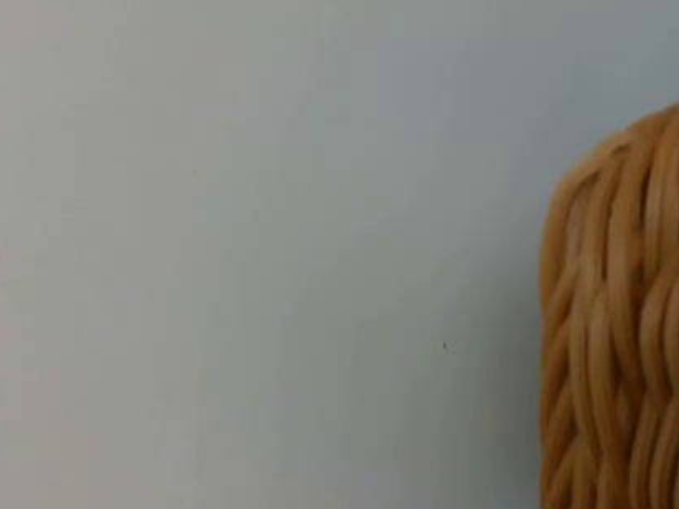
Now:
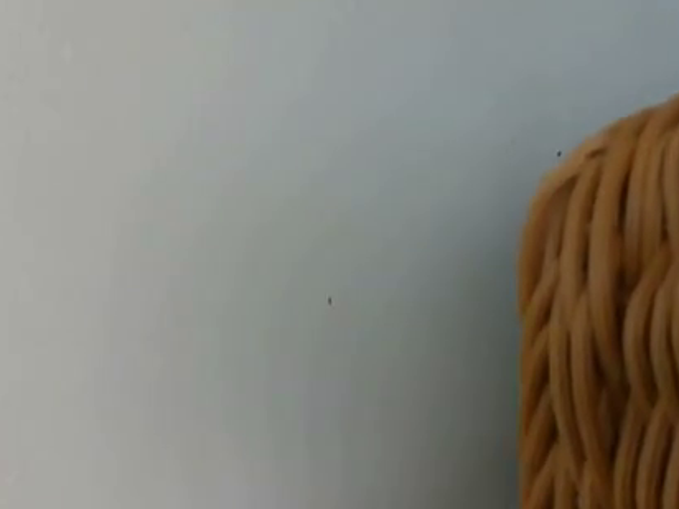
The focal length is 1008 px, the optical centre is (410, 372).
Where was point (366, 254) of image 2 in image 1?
[484, 289]
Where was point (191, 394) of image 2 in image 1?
[329, 386]
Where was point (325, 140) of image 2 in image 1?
[460, 192]
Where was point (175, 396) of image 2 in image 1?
[316, 385]
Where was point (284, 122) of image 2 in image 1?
[428, 175]
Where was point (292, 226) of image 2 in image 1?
[425, 259]
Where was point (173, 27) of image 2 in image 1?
[349, 93]
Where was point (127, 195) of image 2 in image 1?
[298, 221]
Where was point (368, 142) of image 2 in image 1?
[495, 197]
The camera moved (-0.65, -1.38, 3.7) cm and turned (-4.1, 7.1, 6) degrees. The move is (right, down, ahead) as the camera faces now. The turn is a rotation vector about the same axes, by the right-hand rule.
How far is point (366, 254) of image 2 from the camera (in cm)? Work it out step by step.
Match in image 1: (484, 289)
Lens distortion: small
Without the rotation = (484, 289) rotated by (4.1, -7.1, -6) degrees = (346, 215)
Shift in y = 215 - 254 = -39 px
Pixels from centre = 215 - 372 = -157 px
Depth = (focal length · move down - pixels from centre · move ahead) / shift = (1008 · (-1.38) - (-157) · 3.7) / (-39) = (-1391.04 - (-580.9)) / (-39) = -810.14 / (-39) = 20.8 cm
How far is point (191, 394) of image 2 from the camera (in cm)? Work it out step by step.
Match in image 1: (329, 386)
Lens distortion: small
Without the rotation = (329, 386) rotated by (4.1, -7.1, -6) degrees = (199, 329)
Shift in y = 329 - 394 = -65 px
Pixels from centre = 329 - 372 = -43 px
Depth = (focal length · move down - pixels from centre · move ahead) / shift = (1008 · (-1.38) - (-43) · 3.7) / (-65) = (-1391.04 - (-159.1)) / (-65) = -1231.94 / (-65) = 19.0 cm
